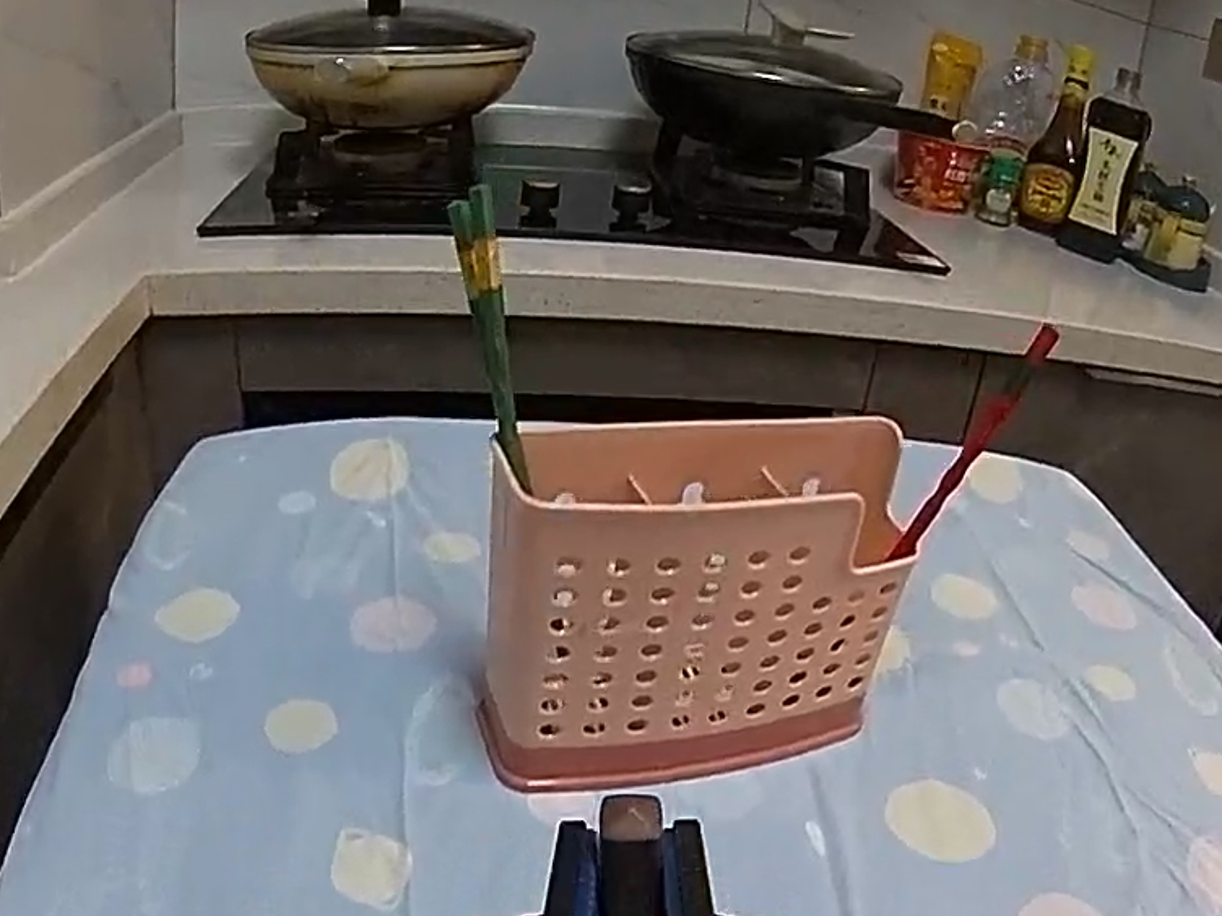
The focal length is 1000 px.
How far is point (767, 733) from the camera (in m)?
0.463
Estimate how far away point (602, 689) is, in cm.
41.2
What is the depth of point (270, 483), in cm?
60.8
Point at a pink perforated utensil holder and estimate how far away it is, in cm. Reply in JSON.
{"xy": [693, 585], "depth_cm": 39.0}
